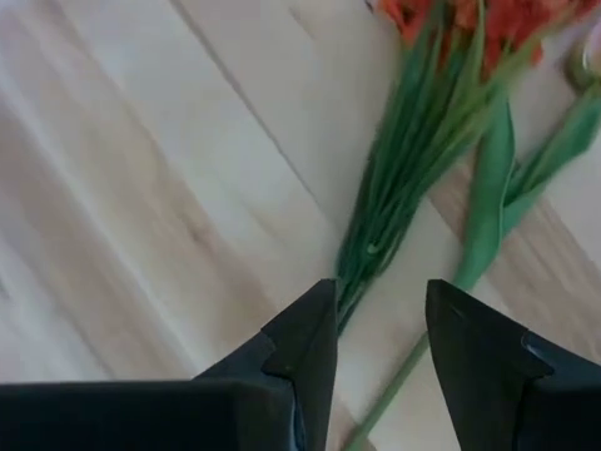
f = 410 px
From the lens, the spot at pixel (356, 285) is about 0.184 metres away.
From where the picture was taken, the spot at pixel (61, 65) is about 0.206 metres away.
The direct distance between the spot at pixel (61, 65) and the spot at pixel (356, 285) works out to 0.174 metres.
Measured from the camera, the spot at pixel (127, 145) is 0.201 metres away.
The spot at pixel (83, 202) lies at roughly 0.200 metres from the camera.
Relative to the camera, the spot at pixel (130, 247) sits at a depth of 0.197 metres.
